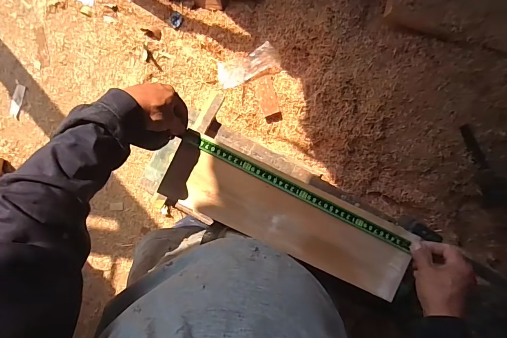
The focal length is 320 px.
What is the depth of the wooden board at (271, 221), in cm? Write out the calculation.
Edge pixels: (170, 160), (406, 271)
Real size ≈ 41.1 cm
Size in the image = sqrt((406 - 170)^2 + (271 - 160)^2) = 261 px
Distance = focal length * real size / size in the image = 320 * 41.1 / 261 = 50.4 cm
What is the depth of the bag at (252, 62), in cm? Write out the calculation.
Edge pixels: (217, 79), (278, 53)
Real size ≈ 24.5 cm
Size in the image = sqrt((278 - 217)^2 + (79 - 53)^2) = 66 px
Distance = focal length * real size / size in the image = 320 * 24.5 / 66 = 118.8 cm
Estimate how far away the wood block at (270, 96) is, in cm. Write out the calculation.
Edge pixels: (261, 76), (274, 122)
Real size ≈ 17.2 cm
Size in the image = sqrt((274 - 261)^2 + (122 - 76)^2) = 48 px
Distance = focal length * real size / size in the image = 320 * 17.2 / 48 = 114.7 cm
